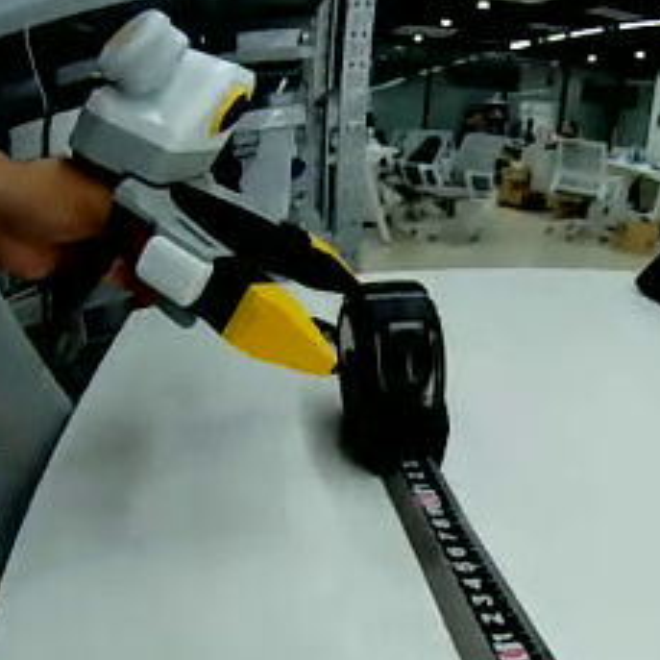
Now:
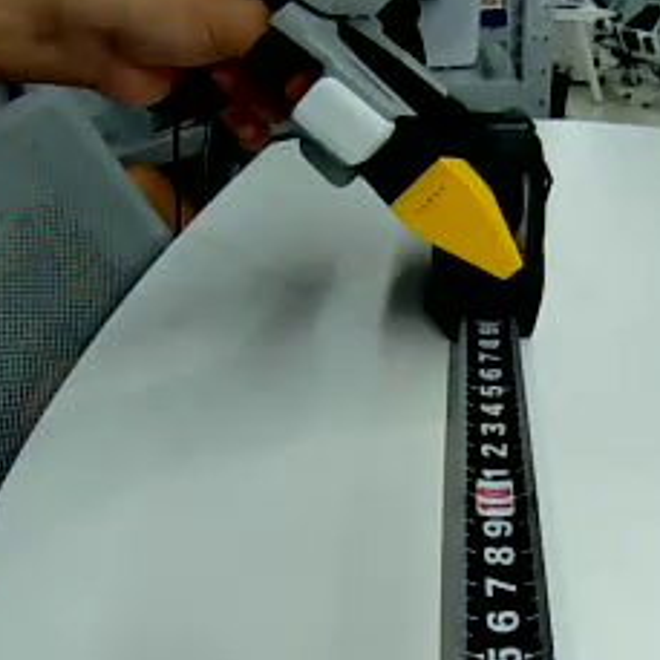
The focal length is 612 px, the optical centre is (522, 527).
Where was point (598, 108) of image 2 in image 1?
[386, 248]
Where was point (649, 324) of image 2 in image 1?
[522, 440]
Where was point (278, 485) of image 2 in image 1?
[273, 603]
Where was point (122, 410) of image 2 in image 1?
[91, 559]
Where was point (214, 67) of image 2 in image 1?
moved
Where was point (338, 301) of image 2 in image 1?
[261, 451]
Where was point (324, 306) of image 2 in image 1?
[250, 457]
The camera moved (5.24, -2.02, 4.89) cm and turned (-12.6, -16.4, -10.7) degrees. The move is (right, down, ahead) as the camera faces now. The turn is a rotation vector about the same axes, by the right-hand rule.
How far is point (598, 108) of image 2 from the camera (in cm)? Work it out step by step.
Same point in image 1: (386, 248)
Lens distortion: too large to triangulate
Estimated depth ≈ 295.2 cm
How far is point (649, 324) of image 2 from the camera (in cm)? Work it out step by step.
Same point in image 1: (522, 440)
Lens distortion: too large to triangulate
Estimated depth ≈ 26.0 cm
